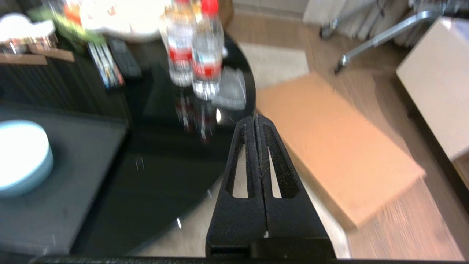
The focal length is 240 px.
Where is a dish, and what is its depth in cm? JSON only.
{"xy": [22, 161], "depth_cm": 38.4}
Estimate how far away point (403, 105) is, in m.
1.349
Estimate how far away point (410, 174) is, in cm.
95.6
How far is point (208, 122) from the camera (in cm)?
52.0
